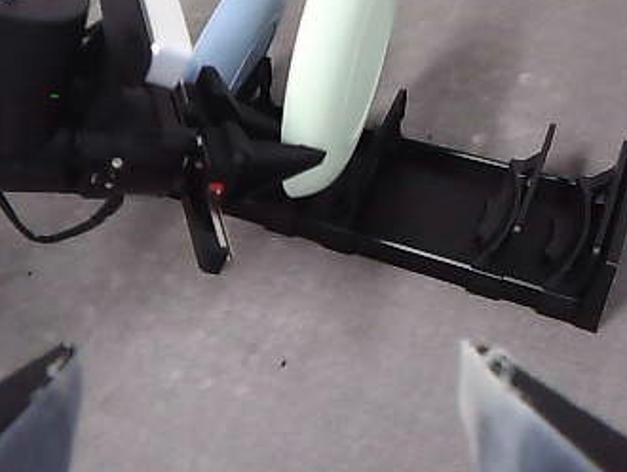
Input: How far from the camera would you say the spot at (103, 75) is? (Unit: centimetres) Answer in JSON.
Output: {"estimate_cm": 44}
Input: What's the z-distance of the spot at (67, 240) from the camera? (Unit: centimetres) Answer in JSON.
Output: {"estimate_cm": 67}
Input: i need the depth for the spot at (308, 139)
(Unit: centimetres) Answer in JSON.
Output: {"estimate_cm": 51}
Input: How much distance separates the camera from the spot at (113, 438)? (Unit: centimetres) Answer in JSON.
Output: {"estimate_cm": 57}
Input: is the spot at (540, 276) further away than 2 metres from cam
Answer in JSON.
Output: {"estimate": false}
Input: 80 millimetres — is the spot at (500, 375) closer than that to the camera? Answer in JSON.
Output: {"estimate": false}
